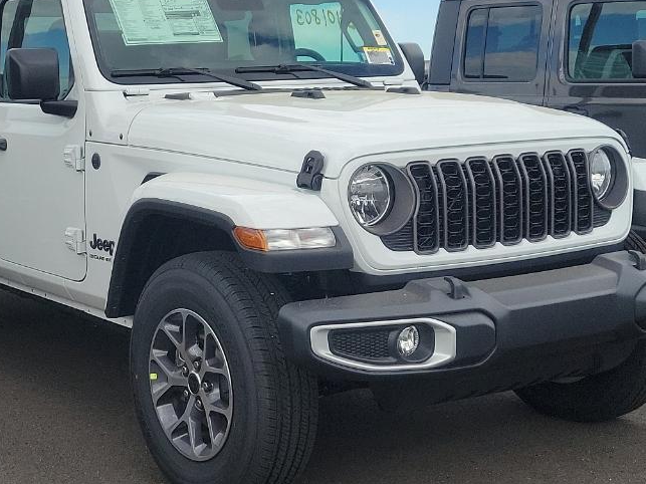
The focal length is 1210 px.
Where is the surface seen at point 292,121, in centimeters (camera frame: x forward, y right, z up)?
(436, -11, 44)

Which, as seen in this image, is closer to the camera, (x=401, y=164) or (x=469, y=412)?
(x=401, y=164)

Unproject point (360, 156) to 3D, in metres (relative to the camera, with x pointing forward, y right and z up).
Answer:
(4.00, 0.12, 0.28)

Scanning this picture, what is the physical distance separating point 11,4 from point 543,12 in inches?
148

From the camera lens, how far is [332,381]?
4259 millimetres

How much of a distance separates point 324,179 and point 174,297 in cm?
71

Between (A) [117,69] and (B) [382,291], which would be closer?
(B) [382,291]

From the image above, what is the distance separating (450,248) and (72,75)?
1.89 meters

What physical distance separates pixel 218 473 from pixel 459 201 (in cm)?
126

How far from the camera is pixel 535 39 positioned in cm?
805

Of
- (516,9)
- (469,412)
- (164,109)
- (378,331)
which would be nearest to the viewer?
(378,331)

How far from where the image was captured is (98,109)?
488 cm

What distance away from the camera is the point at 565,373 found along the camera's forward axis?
4.47 m

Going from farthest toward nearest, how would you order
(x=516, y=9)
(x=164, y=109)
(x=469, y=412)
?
(x=516, y=9), (x=469, y=412), (x=164, y=109)

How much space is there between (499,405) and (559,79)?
2.89 metres

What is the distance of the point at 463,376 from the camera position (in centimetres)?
401

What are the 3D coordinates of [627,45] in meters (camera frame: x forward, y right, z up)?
(7.60, 1.89, 1.22)

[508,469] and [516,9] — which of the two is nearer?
[508,469]

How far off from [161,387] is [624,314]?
168cm

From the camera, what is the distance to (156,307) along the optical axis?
4.35 metres

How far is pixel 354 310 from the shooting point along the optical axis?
3809mm

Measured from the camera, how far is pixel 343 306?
3841 millimetres

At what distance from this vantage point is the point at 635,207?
4.81 metres
